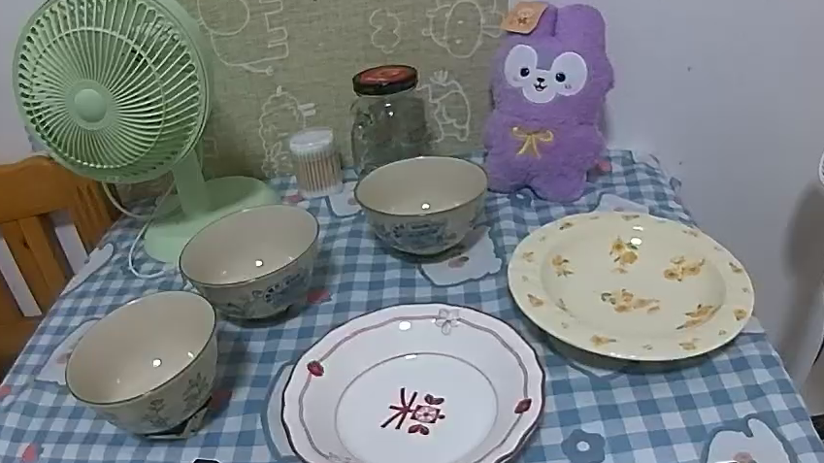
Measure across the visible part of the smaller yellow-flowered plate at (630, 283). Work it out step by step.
True span ≈ 20.4 cm
Edges: (506, 271), (753, 303)
Span in pixels = √((753 − 506)² + (303 − 271)²) = 249 px
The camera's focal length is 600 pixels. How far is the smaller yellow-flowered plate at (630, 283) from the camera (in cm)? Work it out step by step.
Depth = focal length × true span ÷ span in pixels = 600 × 20.4 ÷ 249 = 49.2 cm
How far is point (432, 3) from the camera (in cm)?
62.3
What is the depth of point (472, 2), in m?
0.624
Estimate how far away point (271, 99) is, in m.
0.681
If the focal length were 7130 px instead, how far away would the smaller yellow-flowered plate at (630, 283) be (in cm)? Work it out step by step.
Depth = focal length × true span ÷ span in pixels = 7130 × 20.4 ÷ 249 = 584.1 cm
